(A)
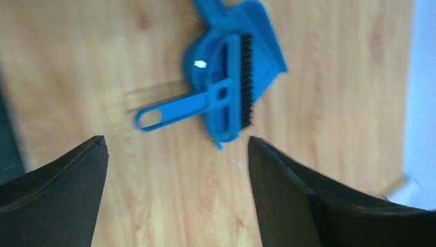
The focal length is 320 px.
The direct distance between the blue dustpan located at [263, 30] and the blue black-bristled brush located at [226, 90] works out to 8.1 cm.
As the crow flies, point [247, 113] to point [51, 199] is 27.6 cm.
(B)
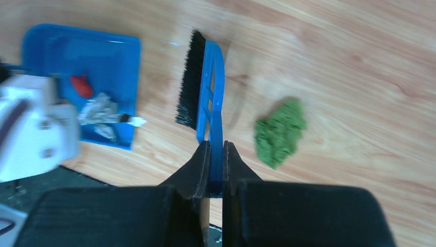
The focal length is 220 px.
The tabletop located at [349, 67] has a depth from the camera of 20.8 cm.
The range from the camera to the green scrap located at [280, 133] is 22.8 cm.
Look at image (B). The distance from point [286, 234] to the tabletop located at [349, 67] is 22.4 cm.
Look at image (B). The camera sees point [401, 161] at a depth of 23.4 cm.
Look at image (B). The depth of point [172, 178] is 8.6 cm.
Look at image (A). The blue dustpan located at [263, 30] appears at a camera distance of 34.2 cm.
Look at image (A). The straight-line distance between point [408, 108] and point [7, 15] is 75.3 cm.
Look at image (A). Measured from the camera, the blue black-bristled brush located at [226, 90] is 31.6 cm away.
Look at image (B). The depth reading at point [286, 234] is 3.0 cm.
